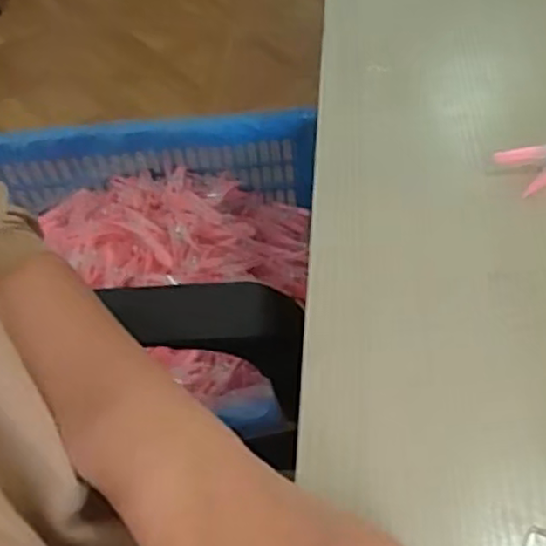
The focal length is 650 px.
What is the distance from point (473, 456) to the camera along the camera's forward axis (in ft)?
1.00

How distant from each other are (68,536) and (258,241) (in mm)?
649

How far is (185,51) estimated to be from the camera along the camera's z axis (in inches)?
62.67

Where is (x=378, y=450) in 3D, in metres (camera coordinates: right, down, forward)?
(0.051, 0.080, 0.314)

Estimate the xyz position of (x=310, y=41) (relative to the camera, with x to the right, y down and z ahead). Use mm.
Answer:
(90, -571, 1535)

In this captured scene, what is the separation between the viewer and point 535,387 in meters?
0.32

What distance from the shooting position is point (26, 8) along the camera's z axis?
1671 millimetres

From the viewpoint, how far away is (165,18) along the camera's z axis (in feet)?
5.41

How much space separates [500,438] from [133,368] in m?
0.17

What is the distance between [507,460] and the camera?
0.30 m

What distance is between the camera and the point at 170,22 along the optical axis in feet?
5.40

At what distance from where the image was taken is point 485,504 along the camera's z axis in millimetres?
291

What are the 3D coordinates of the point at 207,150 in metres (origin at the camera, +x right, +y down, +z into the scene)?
(-0.092, -0.183, 0.960)

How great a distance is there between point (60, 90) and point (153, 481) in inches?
59.62

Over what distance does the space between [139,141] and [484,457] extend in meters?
0.76

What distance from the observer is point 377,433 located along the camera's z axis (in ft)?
1.05
